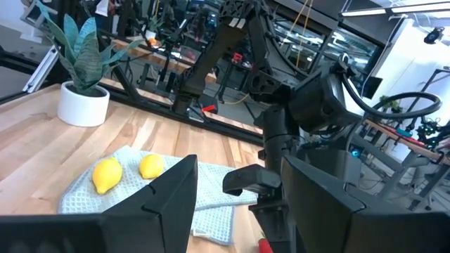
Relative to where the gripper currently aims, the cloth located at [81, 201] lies twenty-two centimetres to the left and seventeen centimetres down.
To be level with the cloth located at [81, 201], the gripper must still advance eighteen centimetres.
